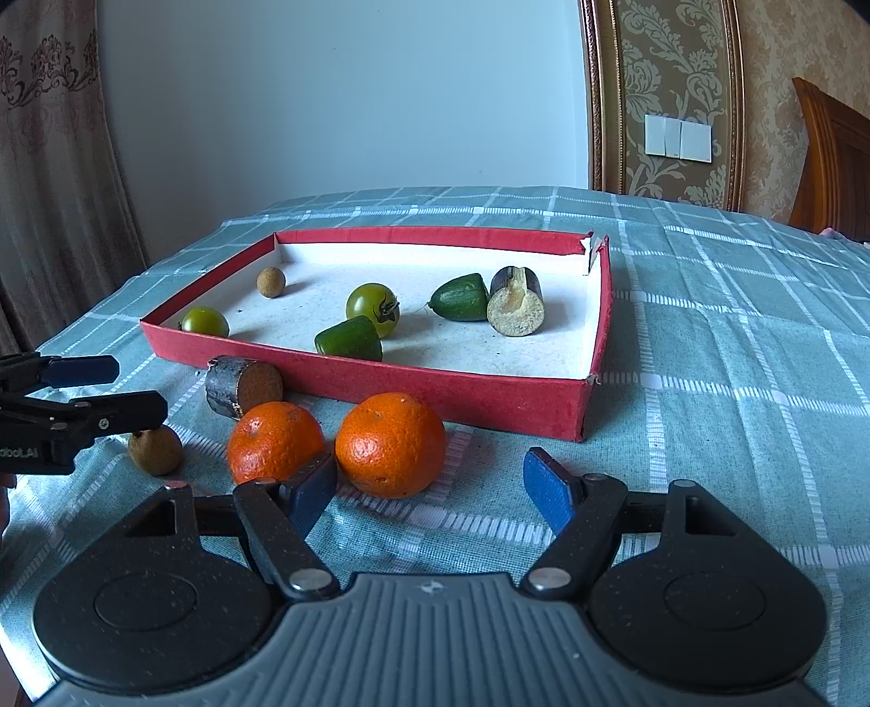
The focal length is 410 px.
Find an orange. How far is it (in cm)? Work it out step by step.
Pixel: (391, 442)
Opposite edges: (350, 481), (433, 411)
Size in the image = sqrt((433 - 350)^2 + (481 - 411)^2) = 109 px
Real size: about 4.1 cm
Distance = focal length * real size / size in the image = 410 * 4.1 / 109 = 15.4 cm
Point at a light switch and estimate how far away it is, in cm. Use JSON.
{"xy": [653, 123], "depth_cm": 64.9}
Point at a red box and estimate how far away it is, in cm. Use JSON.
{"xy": [548, 406], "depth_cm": 16.5}
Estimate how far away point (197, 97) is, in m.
0.747
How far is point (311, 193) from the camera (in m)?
0.894
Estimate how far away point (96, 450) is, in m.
0.191
